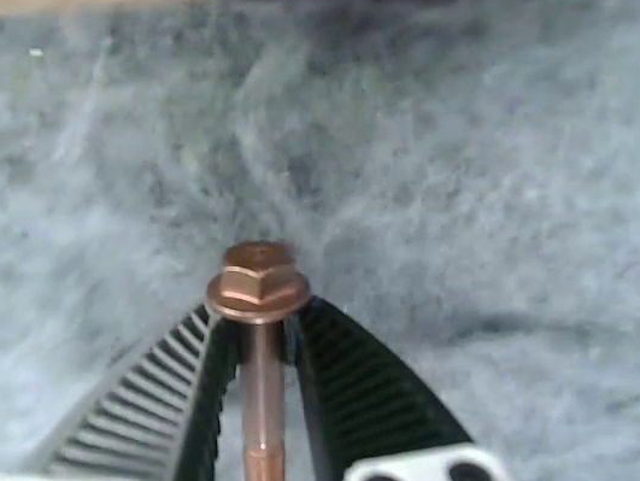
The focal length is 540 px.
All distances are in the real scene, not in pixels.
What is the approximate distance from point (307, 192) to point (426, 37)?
39 mm

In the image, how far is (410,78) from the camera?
11.3cm

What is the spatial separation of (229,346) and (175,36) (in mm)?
63

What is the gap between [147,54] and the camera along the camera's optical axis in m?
0.108

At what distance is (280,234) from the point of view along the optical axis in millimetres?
122

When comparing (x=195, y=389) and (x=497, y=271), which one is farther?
(x=497, y=271)

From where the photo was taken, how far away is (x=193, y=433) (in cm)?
8.6

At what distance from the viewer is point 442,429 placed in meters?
0.085

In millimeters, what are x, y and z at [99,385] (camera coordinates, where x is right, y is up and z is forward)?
(-38, -25, 94)

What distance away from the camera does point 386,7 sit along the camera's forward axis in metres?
0.107

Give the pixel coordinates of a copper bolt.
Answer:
(260, 288)

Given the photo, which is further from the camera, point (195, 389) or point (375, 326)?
point (375, 326)

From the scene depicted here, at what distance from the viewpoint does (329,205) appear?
12.1 centimetres

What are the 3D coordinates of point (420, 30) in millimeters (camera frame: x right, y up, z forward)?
(20, 42, 109)

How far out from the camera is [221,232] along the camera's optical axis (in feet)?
0.397

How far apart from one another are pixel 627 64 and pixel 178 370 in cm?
11.0

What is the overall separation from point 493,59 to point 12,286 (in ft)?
0.379
